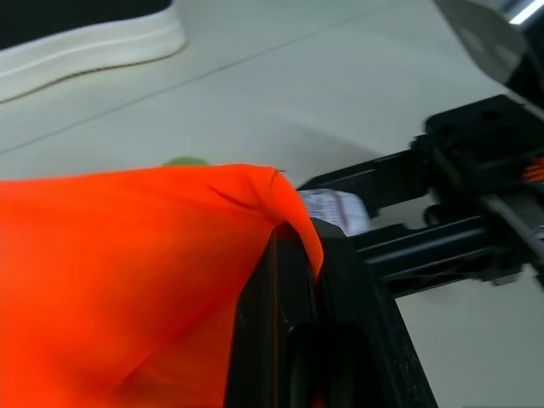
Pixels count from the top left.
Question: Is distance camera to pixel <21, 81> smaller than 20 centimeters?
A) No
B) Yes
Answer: A

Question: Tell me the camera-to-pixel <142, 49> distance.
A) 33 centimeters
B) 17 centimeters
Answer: A

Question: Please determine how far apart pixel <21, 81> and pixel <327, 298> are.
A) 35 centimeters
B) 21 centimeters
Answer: A

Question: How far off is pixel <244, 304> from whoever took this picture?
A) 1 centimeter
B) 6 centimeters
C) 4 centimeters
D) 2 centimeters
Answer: B

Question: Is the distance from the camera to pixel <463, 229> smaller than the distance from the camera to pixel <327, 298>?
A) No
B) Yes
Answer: A

